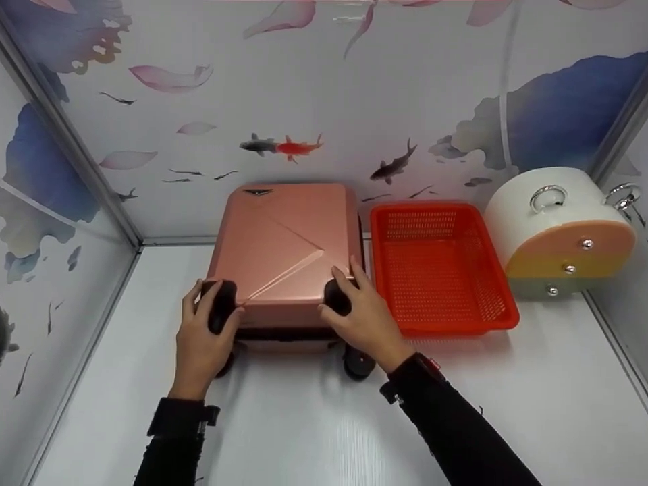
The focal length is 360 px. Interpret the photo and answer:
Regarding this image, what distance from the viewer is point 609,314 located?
0.846 meters

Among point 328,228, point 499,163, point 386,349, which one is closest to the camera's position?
point 386,349

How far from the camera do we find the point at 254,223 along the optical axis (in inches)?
29.02

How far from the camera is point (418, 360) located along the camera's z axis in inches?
20.60

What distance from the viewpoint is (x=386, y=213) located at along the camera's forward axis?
0.930 metres

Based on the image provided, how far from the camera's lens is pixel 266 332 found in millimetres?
682

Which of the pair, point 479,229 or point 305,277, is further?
point 479,229

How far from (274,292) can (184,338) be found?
0.164 m

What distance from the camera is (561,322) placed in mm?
789

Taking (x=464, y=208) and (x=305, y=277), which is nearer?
(x=305, y=277)

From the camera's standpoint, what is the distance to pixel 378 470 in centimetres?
61.9

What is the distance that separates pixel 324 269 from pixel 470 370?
0.361 m

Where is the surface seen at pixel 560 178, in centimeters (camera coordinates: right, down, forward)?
(47.7, -13.1, 72.1)

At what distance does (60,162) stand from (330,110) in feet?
1.974

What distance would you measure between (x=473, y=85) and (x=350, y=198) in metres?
0.338

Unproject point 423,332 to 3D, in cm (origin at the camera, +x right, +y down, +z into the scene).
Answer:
(19.5, 17.6, 70.3)

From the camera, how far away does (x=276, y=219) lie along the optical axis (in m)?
0.745

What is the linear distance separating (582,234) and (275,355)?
2.100 feet

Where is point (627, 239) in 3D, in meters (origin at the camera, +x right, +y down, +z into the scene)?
(0.569, -0.006, 0.670)

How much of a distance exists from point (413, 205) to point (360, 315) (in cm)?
45.4

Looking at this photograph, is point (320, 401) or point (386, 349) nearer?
point (386, 349)

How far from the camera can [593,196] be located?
26.44 inches

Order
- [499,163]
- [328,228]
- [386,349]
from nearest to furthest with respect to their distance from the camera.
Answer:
[386,349] < [328,228] < [499,163]
